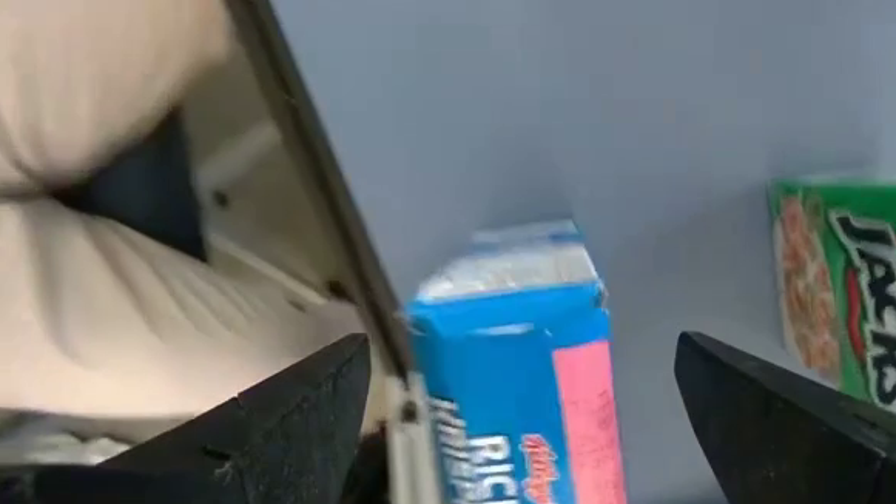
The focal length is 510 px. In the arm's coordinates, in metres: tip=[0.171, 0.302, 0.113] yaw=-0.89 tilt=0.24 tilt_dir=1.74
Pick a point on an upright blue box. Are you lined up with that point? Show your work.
Upright blue box: pixel (514, 392)
Going straight down, the gripper lands at: (533, 365)
Gap right in the picture ~ -0.004 m
Gap up in the picture ~ -0.005 m
Picture right, in the arm's axes = (cos(yaw), sin(yaw)) = (cos(-0.89), sin(-0.89)) = (0.629, -0.777)
Picture up, in the arm's axes = (-sin(yaw), cos(yaw)) = (0.777, 0.629)
Move = gap right * picture right + gap up * picture up = -0.004 * (0.629, -0.777) + (-0.005) * (0.777, 0.629) = (-0.006, 0.000) m
Target = tip + move = (0.171, 0.302) + (-0.006, 0.000) = (0.165, 0.302) m
Distance to move = sqrt((-0.006)**2 + 0.000**2) = 0.006 m
Lined up (within 0.02 m)? 0.006 < 0.02, so yes
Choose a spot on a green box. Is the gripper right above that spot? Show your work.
Green box: pixel (884, 333)
Going straight down, the gripper lands at: (533, 365)
Gap right in the picture ~ 0.093 m
Gap up in the picture ~ -0.003 m
Picture right, in the arm's axes = (cos(yaw), sin(yaw)) = (cos(-0.89), sin(-0.89)) = (0.629, -0.777)
Picture up, in the arm's axes = (-sin(yaw), cos(yaw)) = (0.777, 0.629)
Move = gap right * picture right + gap up * picture up = 0.093 * (0.629, -0.777) + (-0.003) * (0.777, 0.629) = (0.056, -0.074) m
Target = tip + move = (0.171, 0.302) + (0.056, -0.074) = (0.227, 0.228) m
Distance to move = sqrt(0.056**2 + (-0.074)**2) = 0.093 m
Lined up (within 0.02 m)? 0.093 >= 0.02, so no
